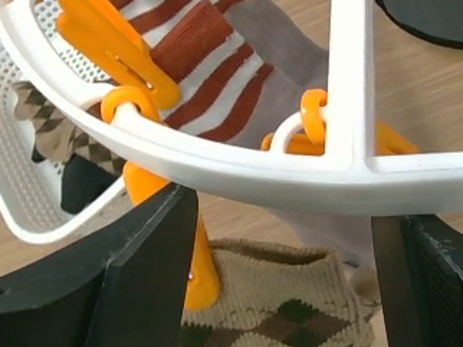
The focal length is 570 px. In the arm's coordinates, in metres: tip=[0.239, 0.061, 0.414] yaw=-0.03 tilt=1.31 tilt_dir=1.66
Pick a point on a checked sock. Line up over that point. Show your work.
Checked sock: pixel (276, 334)
Going straight down, the gripper lands at: (282, 199)
Offset right in the image ≈ -0.025 m
Offset up in the image ≈ -0.030 m
Image right, in the arm's axes = (cos(yaw), sin(yaw)) = (cos(-0.03), sin(-0.03)) = (1.000, -0.030)
Image up, in the arm's axes = (-sin(yaw), cos(yaw)) = (0.030, 1.000)
Move = offset right × image right + offset up × image up = -0.025 × (1.000, -0.030) + (-0.030) × (0.030, 1.000) = (-0.026, -0.029) m
New position = tip + move = (0.239, 0.061) + (-0.026, -0.029) = (0.213, 0.032) m
Distance to move = √((-0.026)² + (-0.029)²) = 0.039 m
Lined up before the move (within 0.02 m)? 0.039 ≥ 0.02, so no
